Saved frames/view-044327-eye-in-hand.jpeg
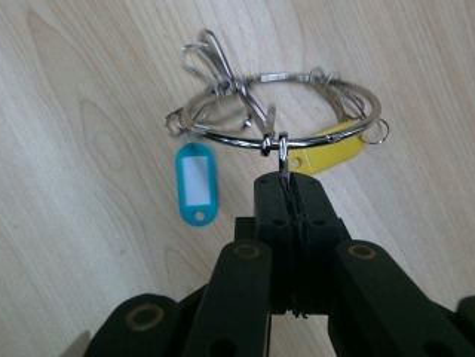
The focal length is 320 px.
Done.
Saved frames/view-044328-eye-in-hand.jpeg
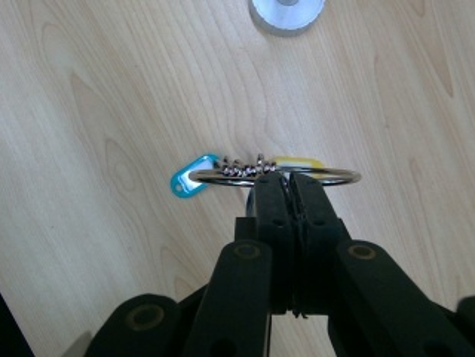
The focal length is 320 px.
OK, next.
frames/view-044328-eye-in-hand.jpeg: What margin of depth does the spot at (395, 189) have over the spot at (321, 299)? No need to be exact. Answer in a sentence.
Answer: That's about 0.19 m.
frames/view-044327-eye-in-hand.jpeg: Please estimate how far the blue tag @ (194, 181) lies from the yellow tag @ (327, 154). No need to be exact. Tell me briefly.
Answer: Roughly 0.08 m.
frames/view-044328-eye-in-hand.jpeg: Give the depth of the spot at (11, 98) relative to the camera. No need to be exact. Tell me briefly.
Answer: Estimated at 0.26 m.
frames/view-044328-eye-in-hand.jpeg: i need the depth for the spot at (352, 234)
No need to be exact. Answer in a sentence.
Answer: It's roughly 0.27 m from the lens.
